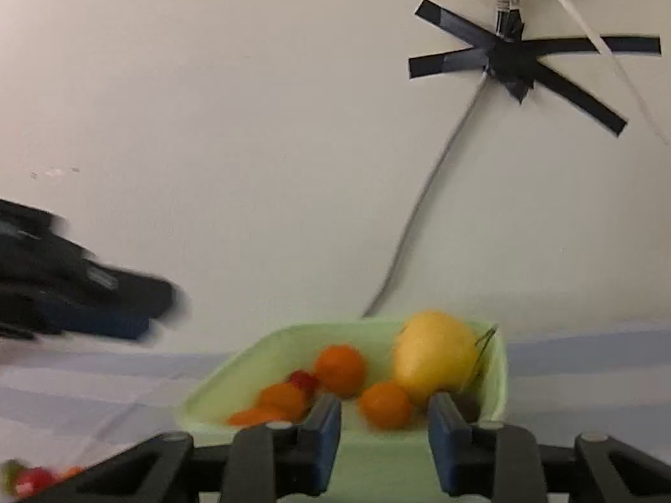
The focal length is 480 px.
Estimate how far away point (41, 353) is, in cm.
50.7
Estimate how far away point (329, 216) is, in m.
0.428
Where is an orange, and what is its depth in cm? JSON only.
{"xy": [388, 408], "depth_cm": 28.4}
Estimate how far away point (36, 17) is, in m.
0.382
